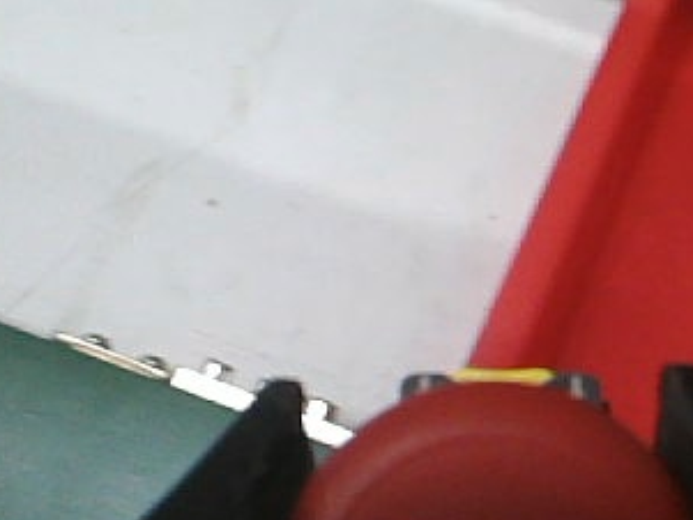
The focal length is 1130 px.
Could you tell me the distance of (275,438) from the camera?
0.340 feet

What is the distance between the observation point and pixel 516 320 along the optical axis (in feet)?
1.023

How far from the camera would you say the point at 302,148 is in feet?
1.189

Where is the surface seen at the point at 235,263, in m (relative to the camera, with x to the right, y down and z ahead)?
(-0.033, 0.001, 0.355)

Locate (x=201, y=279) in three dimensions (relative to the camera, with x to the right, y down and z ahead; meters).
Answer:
(-0.044, 0.006, 0.354)

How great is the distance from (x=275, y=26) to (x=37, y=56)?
0.077 meters

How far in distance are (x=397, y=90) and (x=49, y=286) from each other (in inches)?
4.79

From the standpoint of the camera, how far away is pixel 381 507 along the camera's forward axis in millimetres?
96

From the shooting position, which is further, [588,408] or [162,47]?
[162,47]

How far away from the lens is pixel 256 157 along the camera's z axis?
1.191 ft

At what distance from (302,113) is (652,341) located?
13.1cm

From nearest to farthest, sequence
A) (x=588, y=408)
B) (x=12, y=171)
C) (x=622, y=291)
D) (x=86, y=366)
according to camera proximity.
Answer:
(x=588, y=408), (x=86, y=366), (x=622, y=291), (x=12, y=171)

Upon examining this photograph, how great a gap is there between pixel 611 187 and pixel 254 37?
127 millimetres

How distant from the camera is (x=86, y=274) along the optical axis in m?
0.357

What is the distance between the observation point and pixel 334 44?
0.371 m

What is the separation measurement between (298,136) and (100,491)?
0.134m

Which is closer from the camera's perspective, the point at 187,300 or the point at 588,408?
the point at 588,408

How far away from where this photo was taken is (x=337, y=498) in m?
0.098

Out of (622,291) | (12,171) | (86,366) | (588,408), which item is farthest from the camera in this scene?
(12,171)

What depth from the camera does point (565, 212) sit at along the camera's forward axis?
319 millimetres

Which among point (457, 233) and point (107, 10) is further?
point (107, 10)

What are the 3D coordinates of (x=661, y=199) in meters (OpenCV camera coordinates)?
(0.099, -0.019, 0.348)
